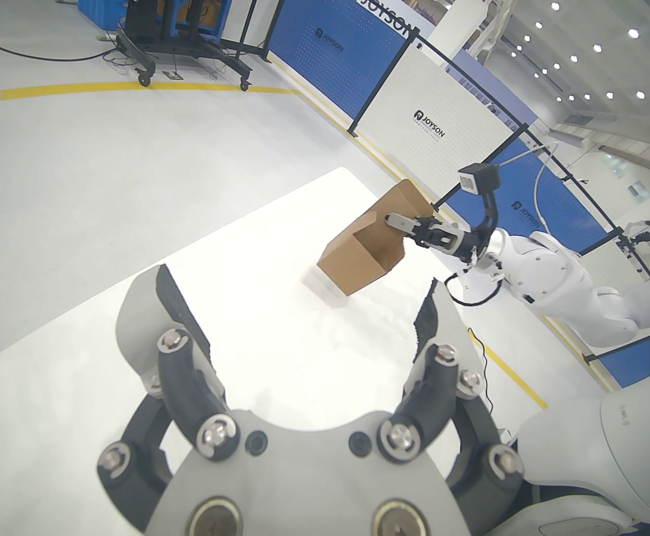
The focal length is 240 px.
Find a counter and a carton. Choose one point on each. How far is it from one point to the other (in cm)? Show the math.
Counter: at (244, 325), depth ≈ 34.5 cm
Carton: at (355, 259), depth ≈ 39.8 cm
Gap across the image ≈ 19.4 cm
Depth gap = 39.8 - 34.5 = 5.3 cm
Straight-line distance = √(gap across the image² + depth gap²) = √(19.4² + 5.3²) = 20.1 cm
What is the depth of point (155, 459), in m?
0.068
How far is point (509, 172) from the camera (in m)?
2.444
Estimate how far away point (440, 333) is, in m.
0.092
